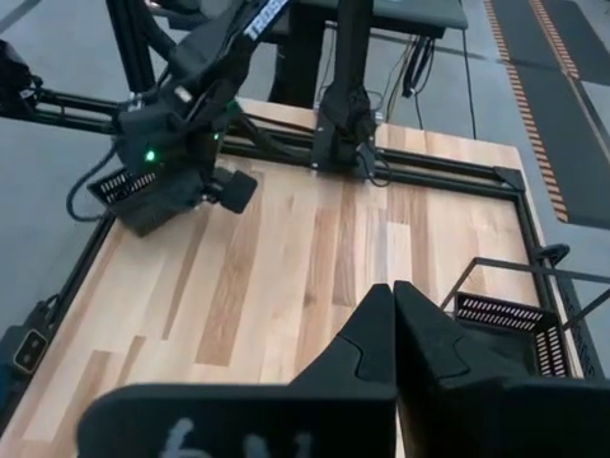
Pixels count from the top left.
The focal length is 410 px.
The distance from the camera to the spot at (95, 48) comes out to 262cm.
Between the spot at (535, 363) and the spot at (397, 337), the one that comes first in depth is the spot at (397, 337).
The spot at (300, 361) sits 59cm from the camera.
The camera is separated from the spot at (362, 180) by 82cm.
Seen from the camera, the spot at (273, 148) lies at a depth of 81cm.
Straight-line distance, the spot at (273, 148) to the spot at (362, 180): 19cm.
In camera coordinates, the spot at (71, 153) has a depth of 200cm.
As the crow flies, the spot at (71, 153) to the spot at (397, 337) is 223cm.
